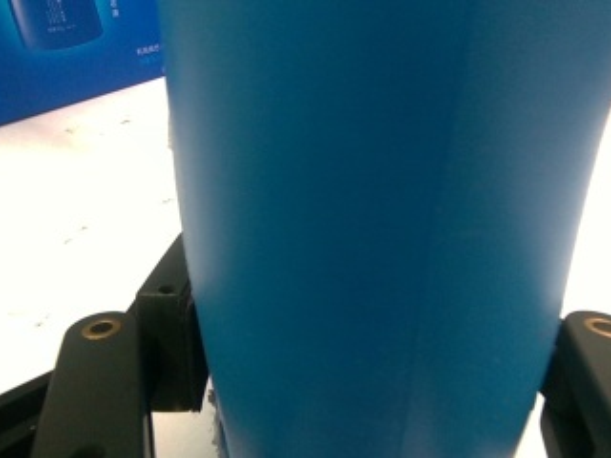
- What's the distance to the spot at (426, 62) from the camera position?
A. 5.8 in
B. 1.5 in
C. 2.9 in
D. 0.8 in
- B.
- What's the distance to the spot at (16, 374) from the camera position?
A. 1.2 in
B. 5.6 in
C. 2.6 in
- B.
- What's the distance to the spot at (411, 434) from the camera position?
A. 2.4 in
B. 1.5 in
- A.
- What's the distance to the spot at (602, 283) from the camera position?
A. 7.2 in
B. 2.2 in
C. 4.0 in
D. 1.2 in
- A.
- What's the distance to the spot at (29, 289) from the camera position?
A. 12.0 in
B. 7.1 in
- B.
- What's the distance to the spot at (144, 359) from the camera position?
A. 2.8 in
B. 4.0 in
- A.
